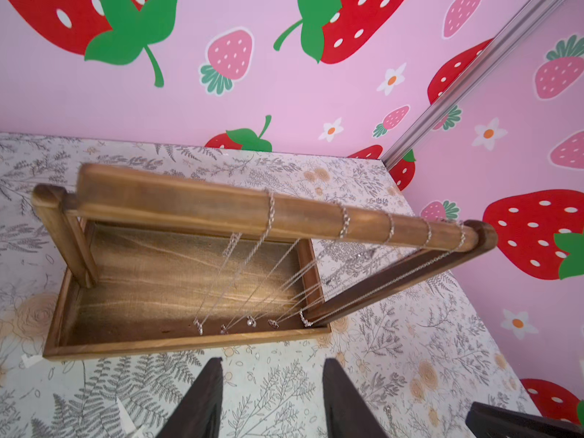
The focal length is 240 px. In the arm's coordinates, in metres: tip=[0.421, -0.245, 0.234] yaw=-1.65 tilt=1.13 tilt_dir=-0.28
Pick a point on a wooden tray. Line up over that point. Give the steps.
Wooden tray: pixel (132, 315)
Spot straight below the gripper: (197, 398)
Offset right in the picture: about -0.083 m
Offset up in the picture: about 0.071 m
Picture right, in the arm's axes = (cos(yaw), sin(yaw)) = (cos(-1.65), sin(-1.65)) = (-0.079, -0.997)
Picture up, in the arm's axes = (-sin(yaw), cos(yaw)) = (0.997, -0.079)
Move = offset right * picture right + offset up * picture up = -0.083 * (-0.079, -0.997) + 0.071 * (0.997, -0.079) = (0.077, 0.077) m
Goal = tip + move = (0.421, -0.245) + (0.077, 0.077) = (0.498, -0.168) m
Length of the move = sqrt(0.077^2 + 0.077^2) = 0.109 m
Lined up to begin with (within 0.02 m)? 0.109 >= 0.02, so no
